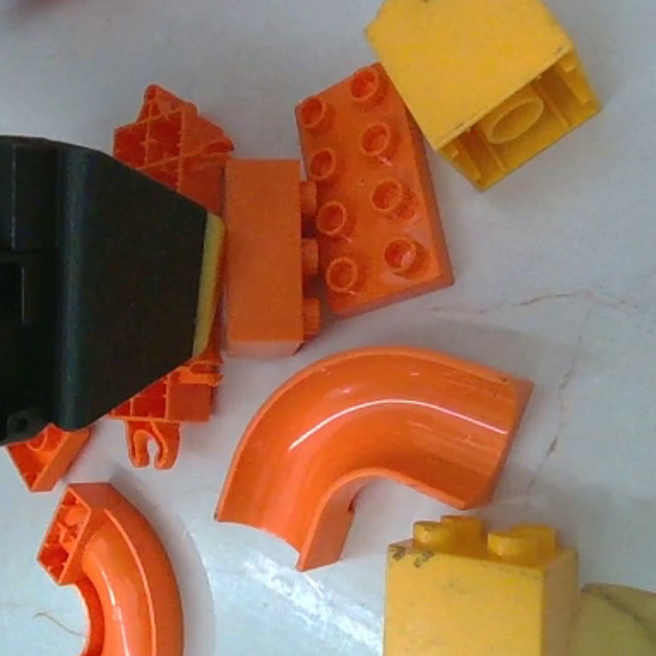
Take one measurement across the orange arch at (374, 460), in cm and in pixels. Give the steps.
Actual size ≈ 6.1 cm
Endpoints: (256, 418), (486, 501)
Apparent size = √((486 - 256)² + (501 - 418)²) = 245 px
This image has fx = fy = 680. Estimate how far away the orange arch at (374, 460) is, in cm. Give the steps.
Distance from the camera = focal length · actual size / apparent size = 680 · 6.1 / 245 = 16.9 cm
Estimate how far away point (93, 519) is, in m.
0.222
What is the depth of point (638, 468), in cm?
14.3
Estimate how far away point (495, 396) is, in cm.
14.9
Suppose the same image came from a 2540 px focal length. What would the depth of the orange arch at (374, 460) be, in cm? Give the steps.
Distance from the camera = focal length · actual size / apparent size = 2540 · 6.1 / 245 = 63.2 cm
